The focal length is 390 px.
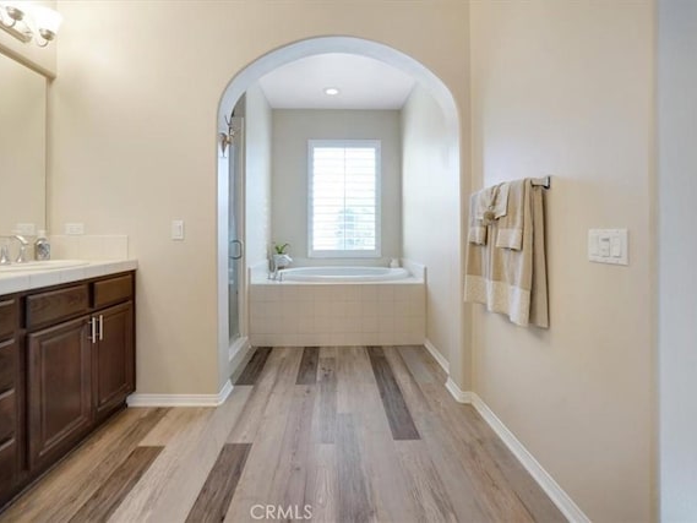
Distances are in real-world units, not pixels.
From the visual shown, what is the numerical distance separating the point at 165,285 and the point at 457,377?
1989 mm

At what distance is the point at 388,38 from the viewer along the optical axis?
8.29 feet

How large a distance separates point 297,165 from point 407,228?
5.61 feet

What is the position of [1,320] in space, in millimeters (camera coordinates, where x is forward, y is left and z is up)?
(1480, 1316, -223)

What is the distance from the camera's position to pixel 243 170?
12.4 ft

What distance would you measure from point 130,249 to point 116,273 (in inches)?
10.2

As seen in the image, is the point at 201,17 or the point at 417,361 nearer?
the point at 201,17

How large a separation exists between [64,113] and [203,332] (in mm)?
1630

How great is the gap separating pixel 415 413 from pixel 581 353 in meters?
1.21

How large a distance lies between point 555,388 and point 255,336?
284 cm

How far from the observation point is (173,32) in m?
2.47

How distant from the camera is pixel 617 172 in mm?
1231

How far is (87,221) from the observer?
2472 mm

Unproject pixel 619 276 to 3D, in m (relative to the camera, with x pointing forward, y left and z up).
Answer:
(1.23, -0.84, -0.05)

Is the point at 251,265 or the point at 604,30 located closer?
the point at 604,30

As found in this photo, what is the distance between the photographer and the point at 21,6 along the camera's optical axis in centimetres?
216

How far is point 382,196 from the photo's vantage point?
17.6 ft

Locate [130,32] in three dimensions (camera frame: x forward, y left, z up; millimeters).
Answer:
(2454, 1367, 1434)

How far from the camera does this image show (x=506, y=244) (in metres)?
1.82

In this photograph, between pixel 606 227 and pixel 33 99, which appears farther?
pixel 33 99

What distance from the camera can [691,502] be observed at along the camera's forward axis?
1.11 meters

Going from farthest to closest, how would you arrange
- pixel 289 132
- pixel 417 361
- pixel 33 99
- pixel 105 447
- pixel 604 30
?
pixel 289 132 → pixel 417 361 → pixel 33 99 → pixel 105 447 → pixel 604 30

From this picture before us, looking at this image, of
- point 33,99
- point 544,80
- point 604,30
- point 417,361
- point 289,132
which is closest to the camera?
point 604,30
